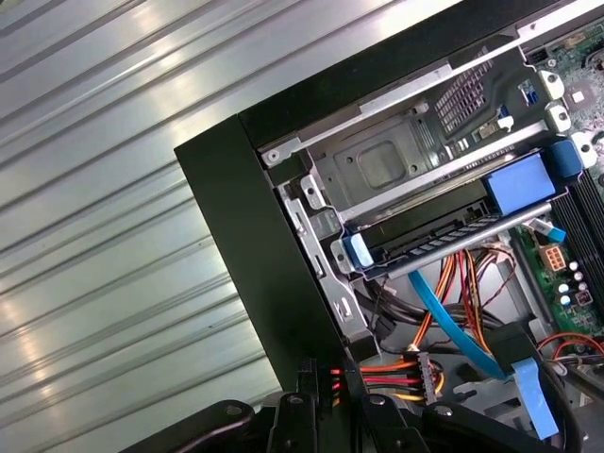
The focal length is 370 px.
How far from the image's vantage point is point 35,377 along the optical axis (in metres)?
0.382

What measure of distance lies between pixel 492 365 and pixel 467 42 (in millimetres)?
154

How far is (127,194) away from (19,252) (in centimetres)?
13.3

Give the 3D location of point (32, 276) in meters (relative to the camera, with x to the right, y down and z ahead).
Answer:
(-0.277, 0.047, 0.379)

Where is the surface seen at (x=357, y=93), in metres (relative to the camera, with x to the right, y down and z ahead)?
(0.025, -0.062, 0.167)

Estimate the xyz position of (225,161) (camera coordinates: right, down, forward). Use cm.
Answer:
(-3.6, -3.3, 17.5)

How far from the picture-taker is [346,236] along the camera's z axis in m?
0.191

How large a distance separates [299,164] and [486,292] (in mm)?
238

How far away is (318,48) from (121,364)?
362mm

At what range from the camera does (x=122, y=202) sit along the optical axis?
1.208 ft

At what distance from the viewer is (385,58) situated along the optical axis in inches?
6.50

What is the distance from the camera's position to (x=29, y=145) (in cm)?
37.5

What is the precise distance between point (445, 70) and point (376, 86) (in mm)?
34

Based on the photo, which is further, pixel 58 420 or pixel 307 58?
pixel 58 420

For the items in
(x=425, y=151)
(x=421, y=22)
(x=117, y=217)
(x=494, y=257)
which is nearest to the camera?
(x=421, y=22)

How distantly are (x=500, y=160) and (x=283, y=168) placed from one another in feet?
0.353

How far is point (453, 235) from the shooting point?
19.0cm

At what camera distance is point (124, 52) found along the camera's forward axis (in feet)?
1.186

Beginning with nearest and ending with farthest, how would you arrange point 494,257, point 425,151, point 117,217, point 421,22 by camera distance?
point 421,22, point 494,257, point 425,151, point 117,217

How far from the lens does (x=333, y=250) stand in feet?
0.609

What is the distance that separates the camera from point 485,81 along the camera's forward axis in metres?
0.216

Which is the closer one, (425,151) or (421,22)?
(421,22)
